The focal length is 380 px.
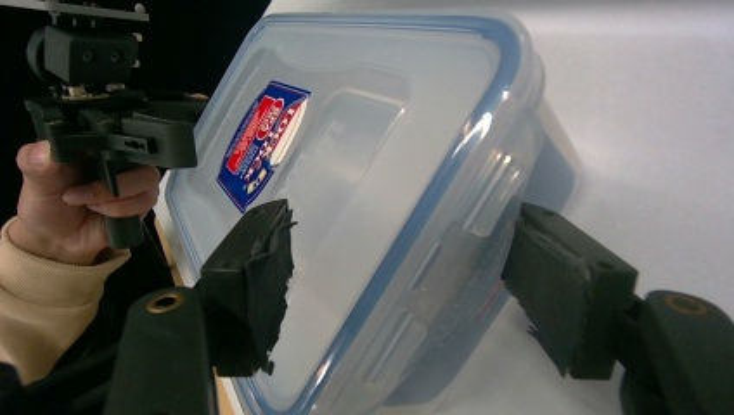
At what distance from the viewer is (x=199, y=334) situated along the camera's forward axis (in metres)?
0.057

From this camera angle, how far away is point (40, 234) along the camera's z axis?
0.847 feet

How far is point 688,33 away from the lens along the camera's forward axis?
128 millimetres

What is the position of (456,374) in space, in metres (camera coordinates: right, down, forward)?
(0.033, 0.062, 0.138)

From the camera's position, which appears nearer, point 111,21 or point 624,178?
point 624,178

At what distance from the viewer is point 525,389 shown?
0.399ft

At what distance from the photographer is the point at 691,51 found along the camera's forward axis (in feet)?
0.411

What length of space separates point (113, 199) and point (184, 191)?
79 mm

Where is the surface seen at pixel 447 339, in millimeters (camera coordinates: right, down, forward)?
(31, 51, 145)

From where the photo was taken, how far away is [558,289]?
0.073 meters

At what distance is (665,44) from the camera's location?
13.2 centimetres

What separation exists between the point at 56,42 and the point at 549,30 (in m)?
0.267

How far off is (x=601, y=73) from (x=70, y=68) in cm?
27.8

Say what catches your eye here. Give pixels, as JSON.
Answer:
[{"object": "container", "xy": [381, 173]}]

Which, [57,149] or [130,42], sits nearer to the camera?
[57,149]

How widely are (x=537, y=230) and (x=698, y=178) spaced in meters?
0.069

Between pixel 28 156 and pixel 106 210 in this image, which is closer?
pixel 28 156

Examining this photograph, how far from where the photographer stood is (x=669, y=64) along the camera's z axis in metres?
0.128
